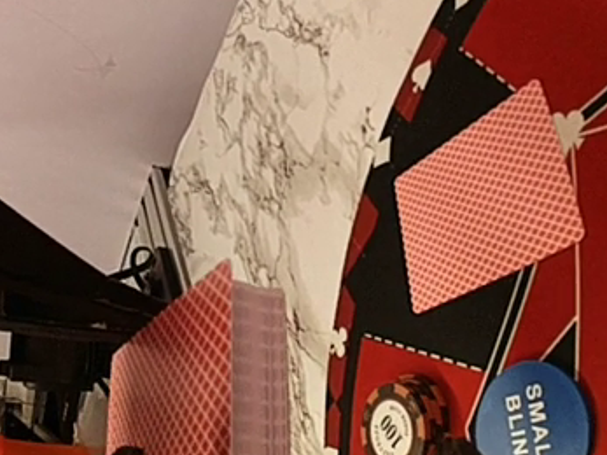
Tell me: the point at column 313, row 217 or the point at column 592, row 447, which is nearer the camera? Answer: The point at column 592, row 447
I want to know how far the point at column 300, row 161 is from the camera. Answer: About 35.9 cm
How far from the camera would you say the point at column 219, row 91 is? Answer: About 50.2 cm
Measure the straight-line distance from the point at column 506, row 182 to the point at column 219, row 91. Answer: About 33.8 cm
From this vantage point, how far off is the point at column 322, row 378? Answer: About 30.4 cm
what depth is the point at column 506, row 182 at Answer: About 21.4 cm
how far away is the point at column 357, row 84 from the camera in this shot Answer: About 31.6 cm
